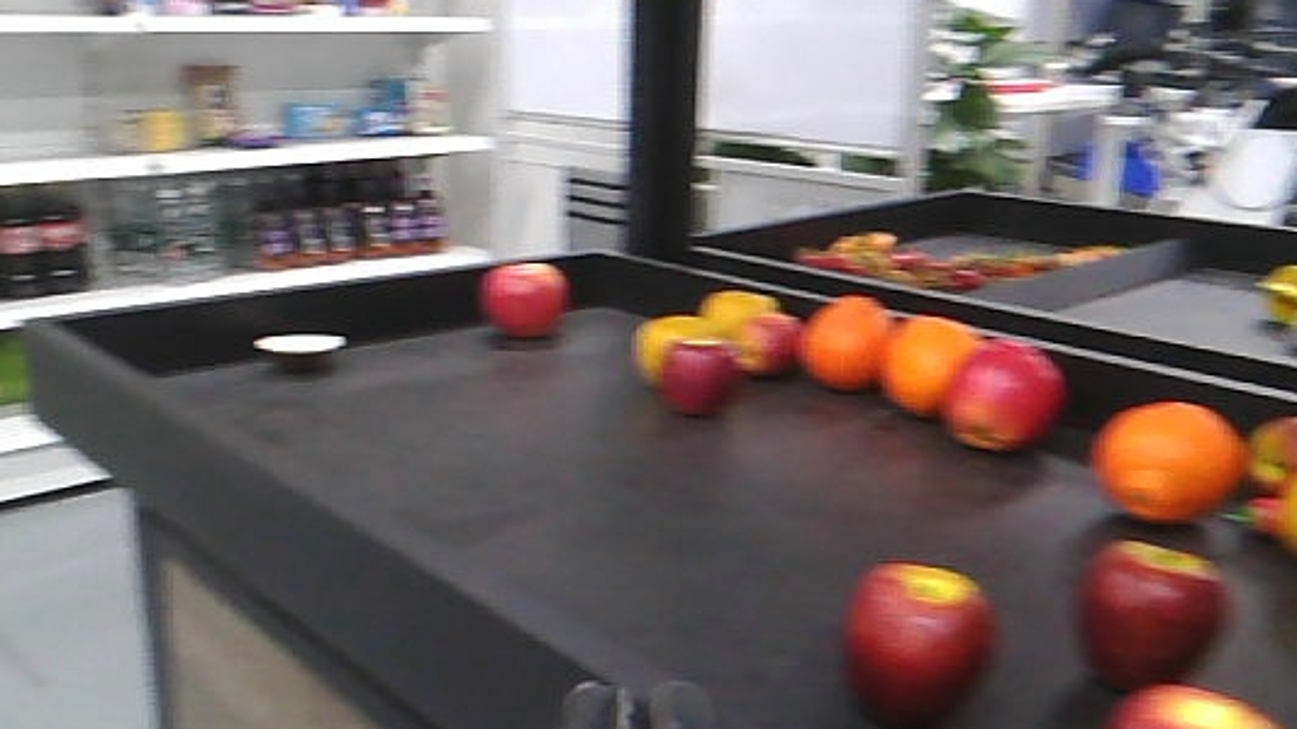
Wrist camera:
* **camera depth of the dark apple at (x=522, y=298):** 1382 mm.
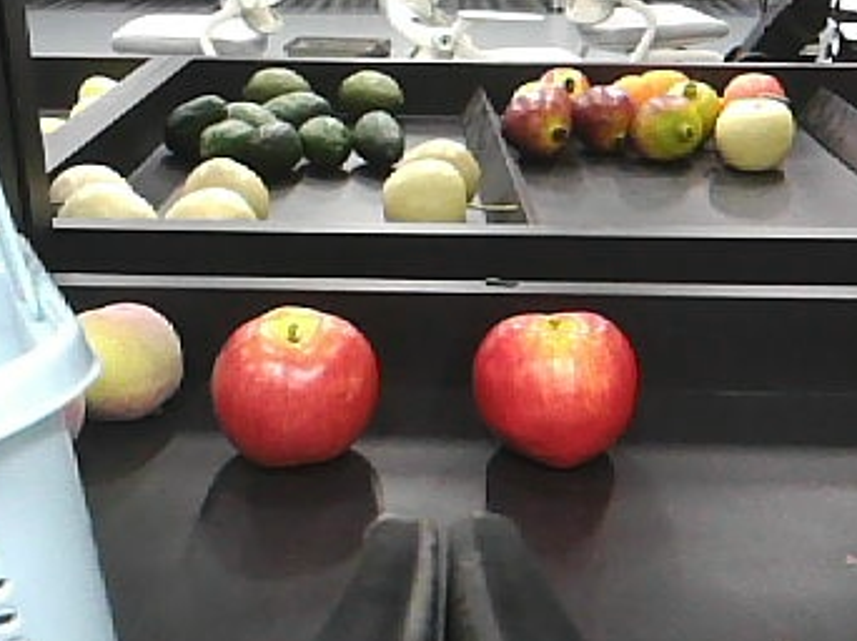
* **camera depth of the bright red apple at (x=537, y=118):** 1353 mm.
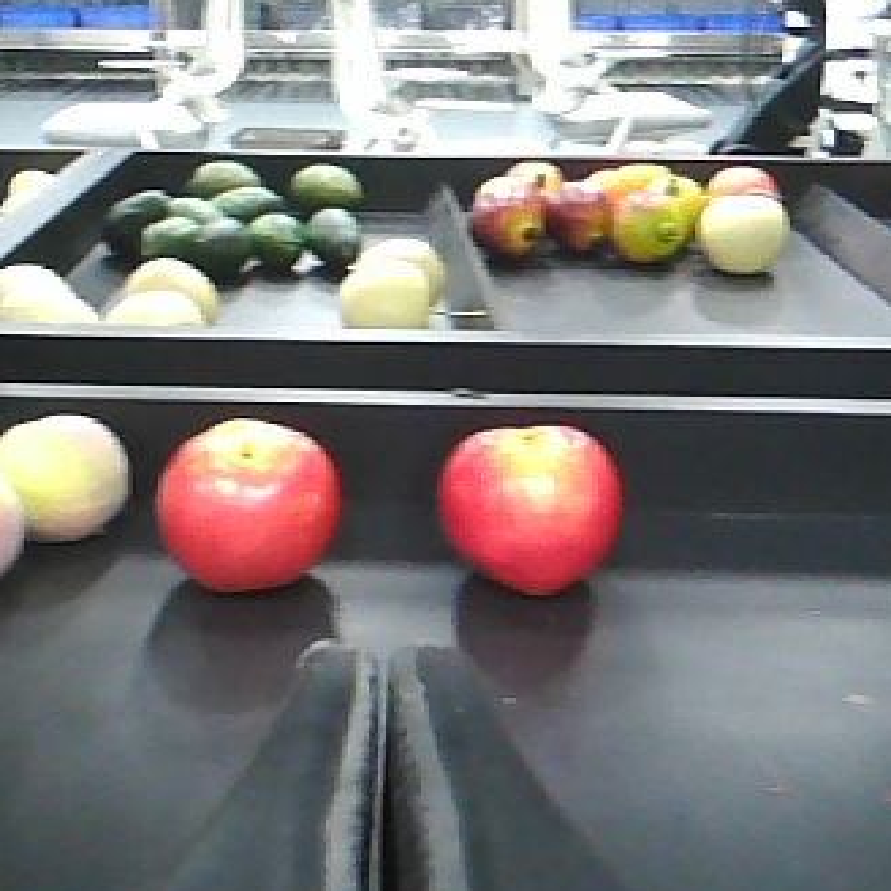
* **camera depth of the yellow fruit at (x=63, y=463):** 772 mm.
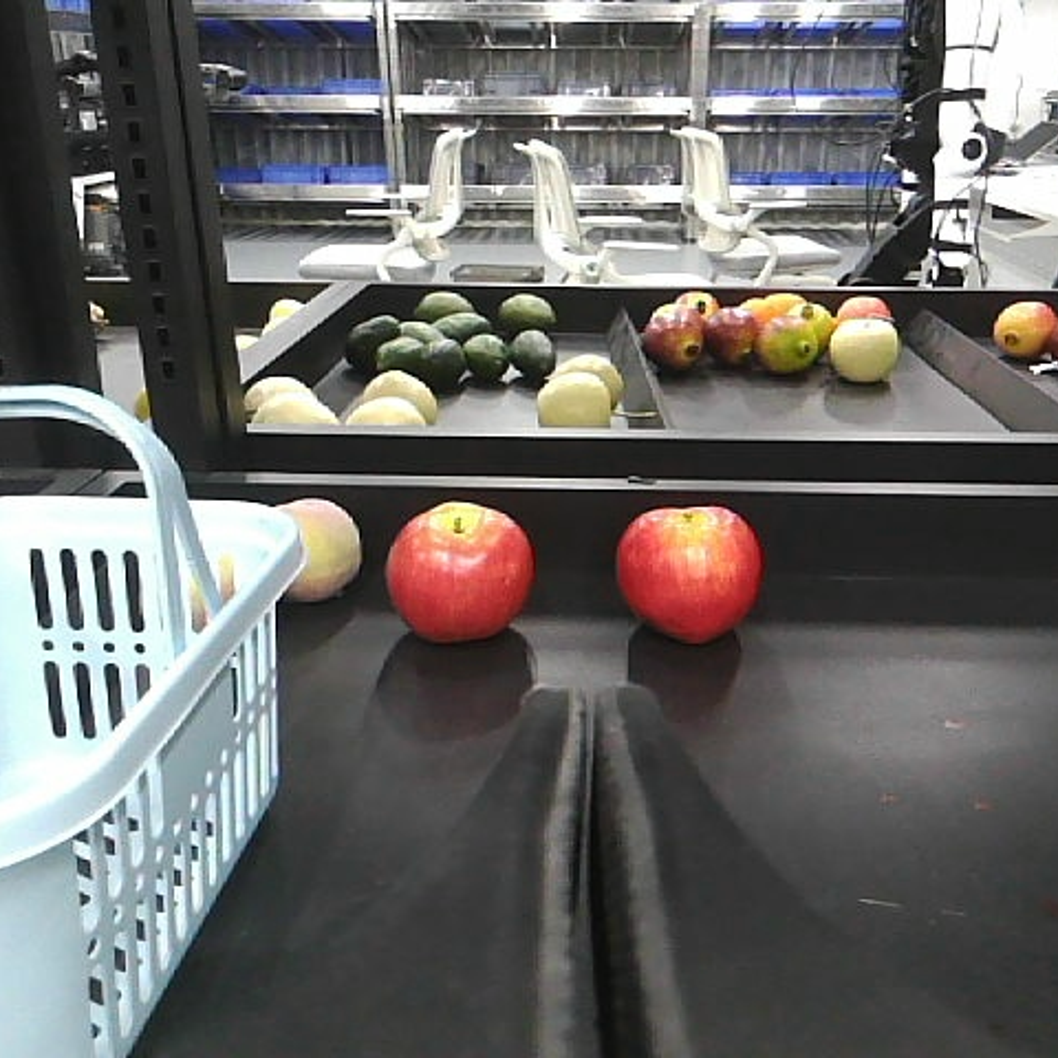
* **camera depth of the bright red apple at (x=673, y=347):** 1348 mm.
